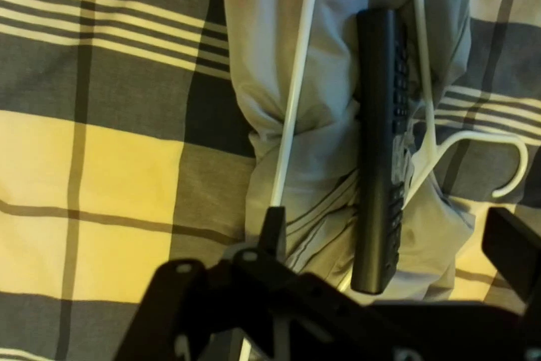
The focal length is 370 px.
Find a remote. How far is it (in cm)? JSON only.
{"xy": [380, 26], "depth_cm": 22.3}
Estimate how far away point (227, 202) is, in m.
0.322
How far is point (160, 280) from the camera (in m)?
0.102
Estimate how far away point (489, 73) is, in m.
0.309
